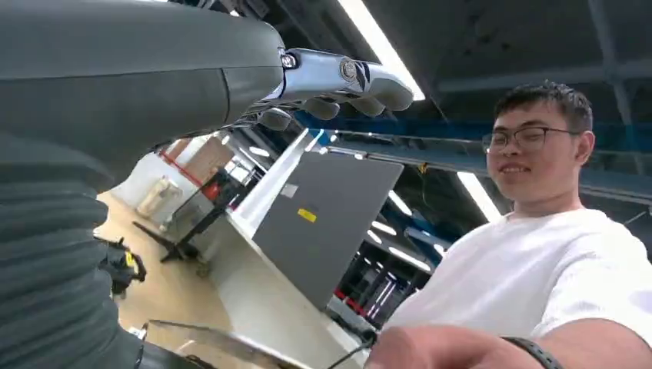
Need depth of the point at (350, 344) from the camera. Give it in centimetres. 46.0 centimetres, roughly.
